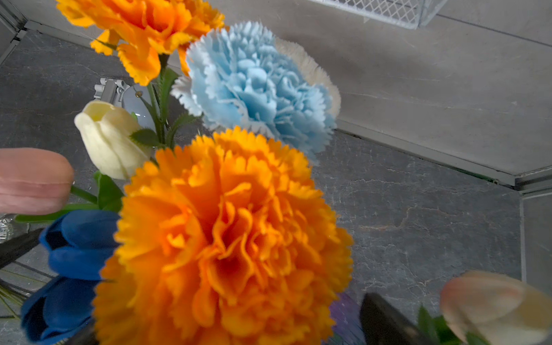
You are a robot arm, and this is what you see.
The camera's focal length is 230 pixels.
So how far away from us is point [377, 120] in this picture? Reply in plain English.
Answer: It's 48.3 centimetres away.
Which lies at the greater depth: point [397, 43] or point [453, 146]? Reply in plain English.
Answer: Point [453, 146] sits farther back.
Which is nearer to us in this shot, point [366, 259] or point [478, 187]? Reply in plain English.
Answer: It's point [366, 259].
Looking at this photo, what's the depth of point [17, 59]? Reply in plain English.
Answer: Roughly 44.0 centimetres.
Distance, point [453, 146] to point [17, 59]? Reply in plain English.
Answer: 93.3 centimetres or so.
How far away from the viewer does point [473, 31] sit? Reply in plain English.
Answer: Depth: 30.0 centimetres.
How far are point [478, 187] and point [377, 120] from each other? Reply in plain English.
Answer: Approximately 23.4 centimetres.
